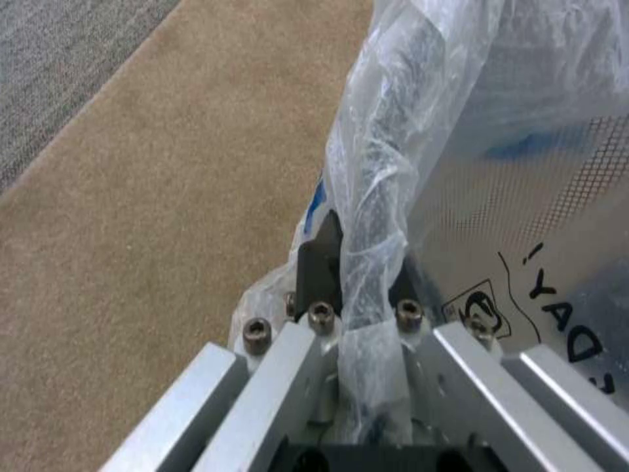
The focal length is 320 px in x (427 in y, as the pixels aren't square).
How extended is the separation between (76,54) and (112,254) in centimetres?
25.7

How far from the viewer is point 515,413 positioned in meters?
0.064

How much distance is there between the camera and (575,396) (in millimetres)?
69

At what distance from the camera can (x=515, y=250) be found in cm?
21.8

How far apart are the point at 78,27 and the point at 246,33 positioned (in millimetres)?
246

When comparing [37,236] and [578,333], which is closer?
[578,333]

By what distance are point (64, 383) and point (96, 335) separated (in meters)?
0.041

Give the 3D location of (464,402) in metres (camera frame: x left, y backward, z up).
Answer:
(-0.034, -0.075, -0.029)

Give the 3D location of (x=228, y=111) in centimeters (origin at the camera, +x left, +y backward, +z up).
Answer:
(12.8, -46.5, 13.8)

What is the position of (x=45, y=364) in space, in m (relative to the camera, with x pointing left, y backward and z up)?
(0.271, -0.313, -0.094)

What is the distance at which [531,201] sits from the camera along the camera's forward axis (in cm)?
20.2

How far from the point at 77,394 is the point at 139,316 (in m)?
0.076

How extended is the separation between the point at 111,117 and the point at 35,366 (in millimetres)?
244

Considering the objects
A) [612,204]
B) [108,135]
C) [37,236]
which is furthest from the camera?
[108,135]

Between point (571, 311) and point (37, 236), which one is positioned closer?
point (571, 311)

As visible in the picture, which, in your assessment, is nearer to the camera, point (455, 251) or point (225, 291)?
point (455, 251)

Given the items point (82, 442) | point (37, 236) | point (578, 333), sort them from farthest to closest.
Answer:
point (37, 236), point (82, 442), point (578, 333)

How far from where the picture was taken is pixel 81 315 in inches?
13.18

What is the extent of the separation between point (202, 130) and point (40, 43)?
0.254 m

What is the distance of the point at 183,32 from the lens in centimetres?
50.2

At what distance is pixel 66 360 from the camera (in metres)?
0.318

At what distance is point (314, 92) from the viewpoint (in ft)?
1.674

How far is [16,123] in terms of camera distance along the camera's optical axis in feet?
1.311
